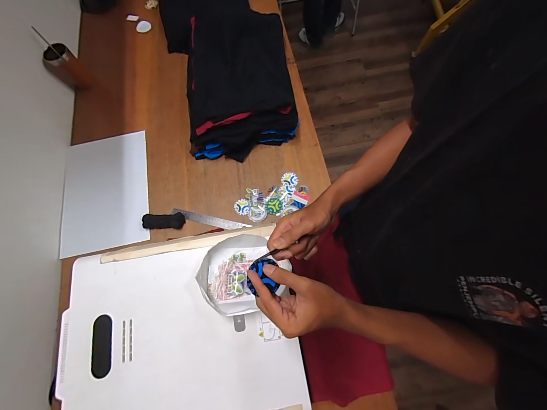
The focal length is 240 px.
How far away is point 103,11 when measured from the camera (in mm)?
1061

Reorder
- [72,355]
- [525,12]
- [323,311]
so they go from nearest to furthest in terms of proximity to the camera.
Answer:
[525,12], [323,311], [72,355]

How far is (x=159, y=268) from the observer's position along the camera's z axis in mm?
559

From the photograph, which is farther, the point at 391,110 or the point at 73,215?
the point at 391,110

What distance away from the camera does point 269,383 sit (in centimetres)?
48.6

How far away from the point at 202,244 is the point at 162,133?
21.11 inches

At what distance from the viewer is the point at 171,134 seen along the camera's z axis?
87.7cm

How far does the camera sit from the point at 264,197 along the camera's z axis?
781 mm

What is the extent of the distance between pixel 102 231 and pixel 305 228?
937mm

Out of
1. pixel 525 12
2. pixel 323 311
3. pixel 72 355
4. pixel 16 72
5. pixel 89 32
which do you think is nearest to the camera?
pixel 525 12

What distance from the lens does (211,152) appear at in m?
0.81

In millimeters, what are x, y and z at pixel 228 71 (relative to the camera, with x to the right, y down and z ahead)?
(-160, -475, 840)

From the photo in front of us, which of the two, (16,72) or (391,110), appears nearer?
(16,72)

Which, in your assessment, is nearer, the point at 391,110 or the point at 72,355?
the point at 72,355

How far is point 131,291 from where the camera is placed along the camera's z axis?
54.5 cm

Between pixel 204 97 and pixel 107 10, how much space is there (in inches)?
29.75

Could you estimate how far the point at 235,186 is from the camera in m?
0.80

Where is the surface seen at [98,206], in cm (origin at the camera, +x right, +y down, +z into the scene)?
(-68.9, 0.6, 92.9)

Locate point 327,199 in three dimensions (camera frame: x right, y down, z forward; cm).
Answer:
(9.4, -0.9, 40.9)

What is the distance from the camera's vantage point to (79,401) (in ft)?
1.60

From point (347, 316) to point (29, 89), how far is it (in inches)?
46.71

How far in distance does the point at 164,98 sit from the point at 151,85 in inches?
4.12

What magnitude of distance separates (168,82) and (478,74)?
1.01 metres
